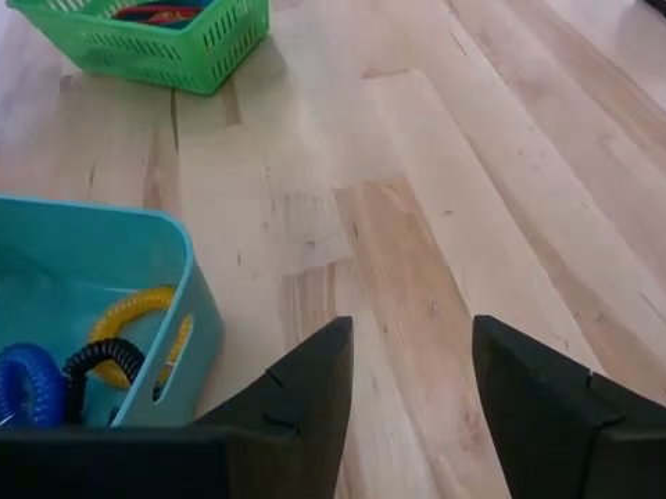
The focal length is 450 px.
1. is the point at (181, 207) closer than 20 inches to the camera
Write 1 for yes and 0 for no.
1
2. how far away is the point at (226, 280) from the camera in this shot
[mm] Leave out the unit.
237
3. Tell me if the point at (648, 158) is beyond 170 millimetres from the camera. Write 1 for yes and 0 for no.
1
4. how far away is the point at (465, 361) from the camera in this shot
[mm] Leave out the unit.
193
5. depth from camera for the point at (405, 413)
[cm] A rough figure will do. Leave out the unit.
18
